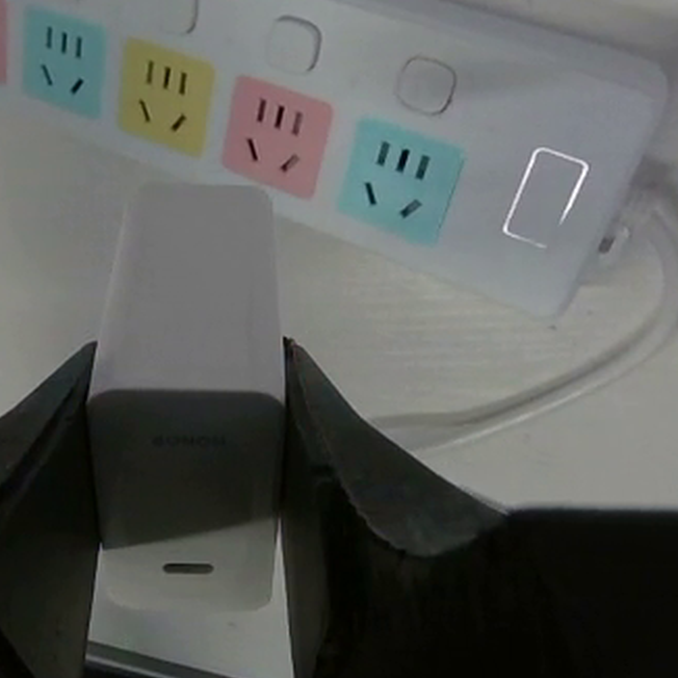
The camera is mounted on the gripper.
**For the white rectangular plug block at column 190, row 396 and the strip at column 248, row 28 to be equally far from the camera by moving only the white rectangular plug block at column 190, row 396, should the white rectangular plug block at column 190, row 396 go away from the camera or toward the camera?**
away from the camera

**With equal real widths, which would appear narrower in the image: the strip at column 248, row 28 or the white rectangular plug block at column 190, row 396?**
the strip

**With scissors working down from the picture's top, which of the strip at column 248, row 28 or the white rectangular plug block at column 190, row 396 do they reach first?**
the strip

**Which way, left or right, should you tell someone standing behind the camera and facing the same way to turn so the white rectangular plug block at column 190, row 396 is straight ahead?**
left

